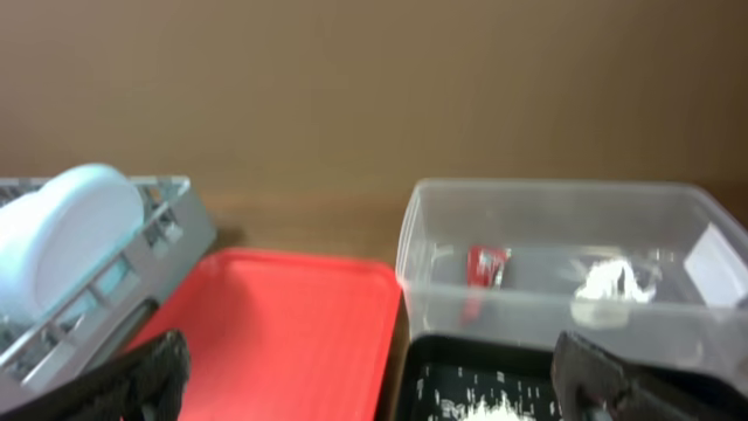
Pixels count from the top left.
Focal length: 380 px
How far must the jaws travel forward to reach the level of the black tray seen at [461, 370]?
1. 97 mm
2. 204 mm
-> 2
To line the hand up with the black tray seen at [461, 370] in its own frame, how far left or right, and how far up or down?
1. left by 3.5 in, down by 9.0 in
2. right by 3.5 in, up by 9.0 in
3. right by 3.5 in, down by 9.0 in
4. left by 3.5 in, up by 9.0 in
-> 3
